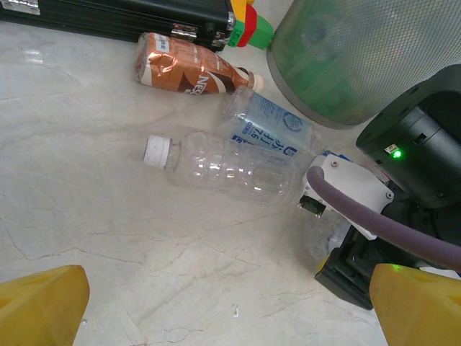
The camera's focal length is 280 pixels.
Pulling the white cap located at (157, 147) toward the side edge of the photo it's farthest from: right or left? right
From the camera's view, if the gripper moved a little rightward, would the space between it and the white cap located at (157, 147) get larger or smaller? larger
